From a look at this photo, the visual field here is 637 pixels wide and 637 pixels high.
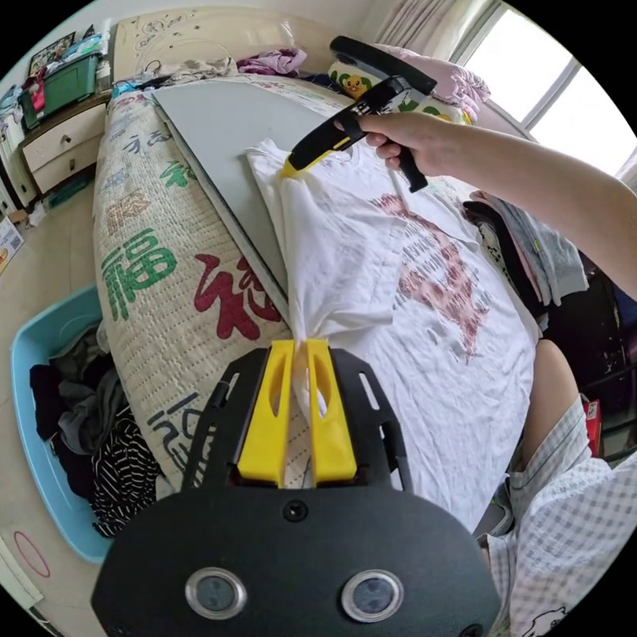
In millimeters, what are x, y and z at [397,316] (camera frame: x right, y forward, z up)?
(109, 294, 4)

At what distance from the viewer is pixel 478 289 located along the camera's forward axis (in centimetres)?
41.5

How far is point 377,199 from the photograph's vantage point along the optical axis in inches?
16.46

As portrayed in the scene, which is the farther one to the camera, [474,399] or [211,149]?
[211,149]

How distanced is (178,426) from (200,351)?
0.268ft

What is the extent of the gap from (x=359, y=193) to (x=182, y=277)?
35.6 centimetres

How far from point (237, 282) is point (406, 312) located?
230mm

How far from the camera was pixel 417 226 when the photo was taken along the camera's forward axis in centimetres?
42.8

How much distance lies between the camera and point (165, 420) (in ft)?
0.57

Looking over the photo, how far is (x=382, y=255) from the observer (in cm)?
32.9

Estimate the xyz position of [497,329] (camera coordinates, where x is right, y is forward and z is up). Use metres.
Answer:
(0.386, 0.389, -0.014)

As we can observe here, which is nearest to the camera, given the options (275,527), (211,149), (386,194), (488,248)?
(275,527)

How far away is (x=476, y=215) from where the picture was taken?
635 mm

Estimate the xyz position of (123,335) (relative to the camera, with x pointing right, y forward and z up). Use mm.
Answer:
(-231, 197, -15)

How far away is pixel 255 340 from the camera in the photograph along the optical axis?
0.23 metres

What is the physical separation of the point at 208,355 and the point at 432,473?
0.30m

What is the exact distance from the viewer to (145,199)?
27.6 centimetres

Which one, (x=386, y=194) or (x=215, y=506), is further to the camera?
(x=386, y=194)

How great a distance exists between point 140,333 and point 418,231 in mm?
505

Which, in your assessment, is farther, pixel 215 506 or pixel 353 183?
pixel 353 183

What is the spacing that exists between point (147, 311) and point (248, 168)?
306 mm

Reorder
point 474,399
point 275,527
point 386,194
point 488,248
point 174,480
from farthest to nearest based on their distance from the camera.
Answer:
point 488,248, point 386,194, point 474,399, point 174,480, point 275,527

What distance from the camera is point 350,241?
31.7cm
